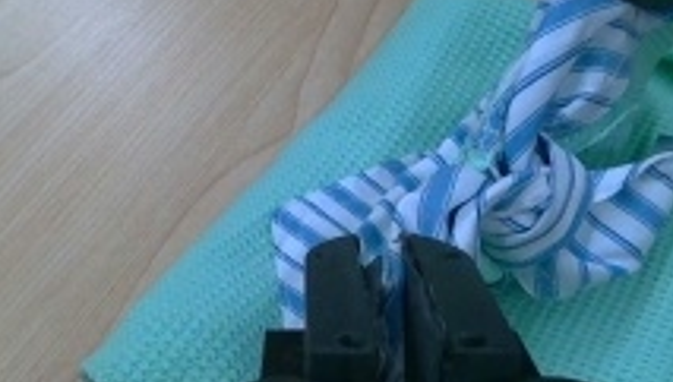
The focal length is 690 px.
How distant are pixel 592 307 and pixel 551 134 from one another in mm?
50

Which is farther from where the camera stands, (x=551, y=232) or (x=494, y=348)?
(x=551, y=232)

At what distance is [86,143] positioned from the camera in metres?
0.221

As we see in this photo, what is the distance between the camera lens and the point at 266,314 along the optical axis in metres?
0.167

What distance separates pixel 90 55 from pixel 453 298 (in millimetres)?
201

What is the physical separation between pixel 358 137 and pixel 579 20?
7.2cm

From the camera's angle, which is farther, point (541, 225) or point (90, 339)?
point (90, 339)

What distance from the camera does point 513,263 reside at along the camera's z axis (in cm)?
15.0

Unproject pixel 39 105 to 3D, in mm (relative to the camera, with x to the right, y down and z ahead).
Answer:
(-101, -29, 233)

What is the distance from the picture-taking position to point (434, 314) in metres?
0.078

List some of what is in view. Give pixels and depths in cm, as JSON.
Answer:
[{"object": "blue-and-white striped cloth", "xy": [522, 200], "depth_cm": 13.8}]

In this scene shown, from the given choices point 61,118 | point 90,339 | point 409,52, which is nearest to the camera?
point 90,339

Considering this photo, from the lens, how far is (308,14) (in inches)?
9.57

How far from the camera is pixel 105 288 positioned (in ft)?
0.621

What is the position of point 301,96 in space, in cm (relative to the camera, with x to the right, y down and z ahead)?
(-1.1, -3.0, 22.2)

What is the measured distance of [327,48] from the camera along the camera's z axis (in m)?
0.233

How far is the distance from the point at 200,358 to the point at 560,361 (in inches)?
3.37

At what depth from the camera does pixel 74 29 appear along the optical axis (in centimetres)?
25.3
